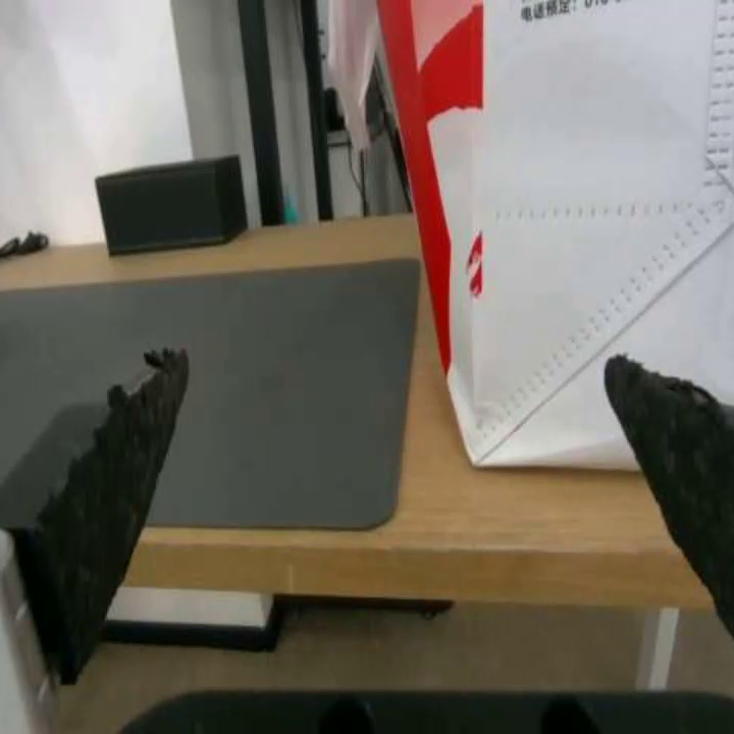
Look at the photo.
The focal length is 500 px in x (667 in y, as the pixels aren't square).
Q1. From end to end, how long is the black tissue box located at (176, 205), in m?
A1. 0.227

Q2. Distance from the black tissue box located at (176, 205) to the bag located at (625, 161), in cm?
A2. 71.0

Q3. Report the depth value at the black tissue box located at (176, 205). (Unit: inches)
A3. 30.8

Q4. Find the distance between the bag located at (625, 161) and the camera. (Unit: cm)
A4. 20.2

